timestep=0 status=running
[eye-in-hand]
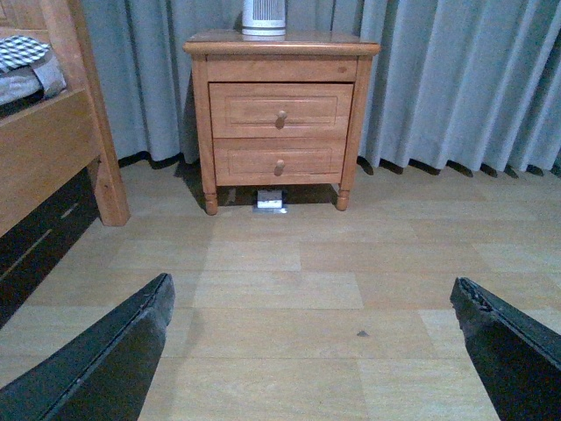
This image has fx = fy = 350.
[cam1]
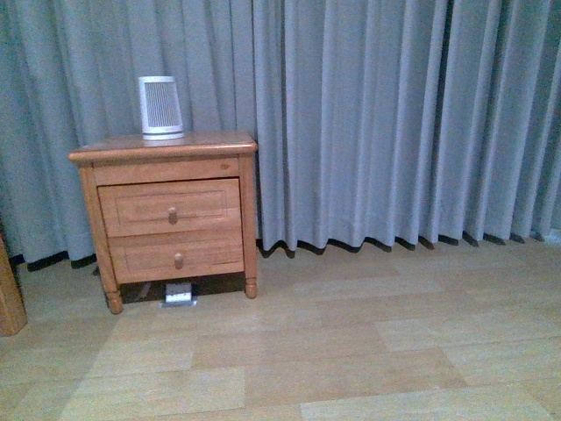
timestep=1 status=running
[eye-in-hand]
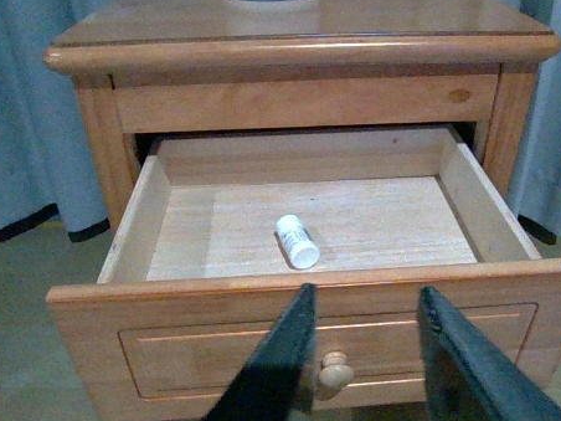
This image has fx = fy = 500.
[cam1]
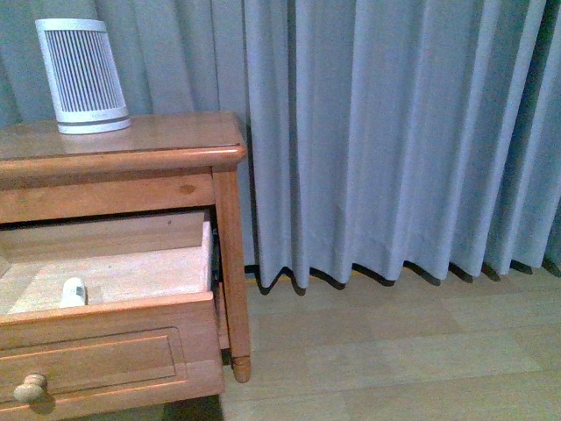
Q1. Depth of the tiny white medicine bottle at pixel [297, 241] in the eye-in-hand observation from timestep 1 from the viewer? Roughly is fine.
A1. 467 mm

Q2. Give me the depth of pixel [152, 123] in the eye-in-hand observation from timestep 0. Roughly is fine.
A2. 1176 mm

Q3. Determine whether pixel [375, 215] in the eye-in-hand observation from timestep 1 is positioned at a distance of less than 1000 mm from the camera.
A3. yes

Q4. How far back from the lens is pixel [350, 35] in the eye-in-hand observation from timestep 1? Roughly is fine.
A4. 449 mm

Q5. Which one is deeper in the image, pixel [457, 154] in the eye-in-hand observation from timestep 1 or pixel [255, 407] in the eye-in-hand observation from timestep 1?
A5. pixel [457, 154] in the eye-in-hand observation from timestep 1

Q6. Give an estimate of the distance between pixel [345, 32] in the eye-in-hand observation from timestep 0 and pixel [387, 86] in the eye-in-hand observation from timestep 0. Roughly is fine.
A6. 218 mm

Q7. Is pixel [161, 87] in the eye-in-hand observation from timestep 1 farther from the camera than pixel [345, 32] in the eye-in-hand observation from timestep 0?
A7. no

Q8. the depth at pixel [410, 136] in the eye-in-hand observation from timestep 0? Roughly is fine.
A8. 1236 mm

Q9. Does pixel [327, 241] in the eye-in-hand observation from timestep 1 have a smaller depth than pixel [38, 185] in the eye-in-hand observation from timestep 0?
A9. yes

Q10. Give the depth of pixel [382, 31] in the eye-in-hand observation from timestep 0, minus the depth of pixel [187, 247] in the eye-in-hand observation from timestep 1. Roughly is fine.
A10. 562 mm

